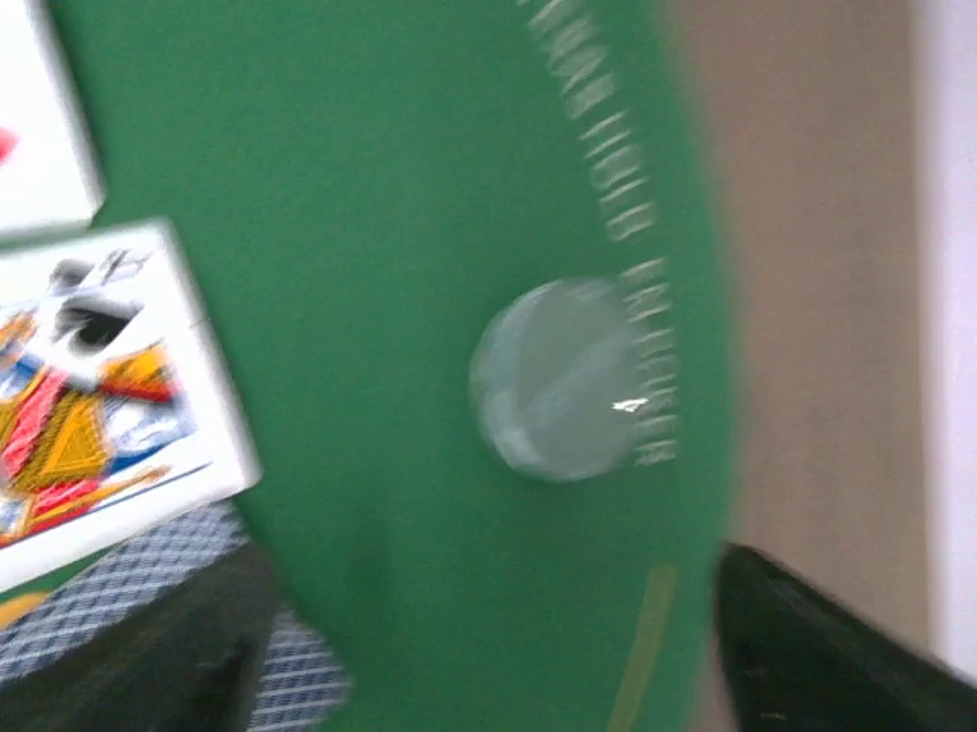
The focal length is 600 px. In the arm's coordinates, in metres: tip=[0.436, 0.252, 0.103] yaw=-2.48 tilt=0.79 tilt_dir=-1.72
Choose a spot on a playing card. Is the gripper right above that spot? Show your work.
Playing card: pixel (124, 435)
Spot straight below the gripper: (336, 517)
Offset right in the image ≈ -0.048 m
Offset up in the image ≈ 0.021 m
Image right, in the arm's axes = (cos(yaw), sin(yaw)) = (cos(-2.48), sin(-2.48)) = (-0.789, -0.614)
Image up, in the arm's axes = (-sin(yaw), cos(yaw)) = (0.614, -0.789)
Move = offset right × image right + offset up × image up = -0.048 × (-0.789, -0.614) + 0.021 × (0.614, -0.789) = (0.051, 0.013) m
New position = tip + move = (0.436, 0.252) + (0.051, 0.013) = (0.487, 0.265) m
Length of the move = √(0.051² + 0.013²) = 0.053 m
Lined up (within 0.02 m)? 0.053 ≥ 0.02, so no
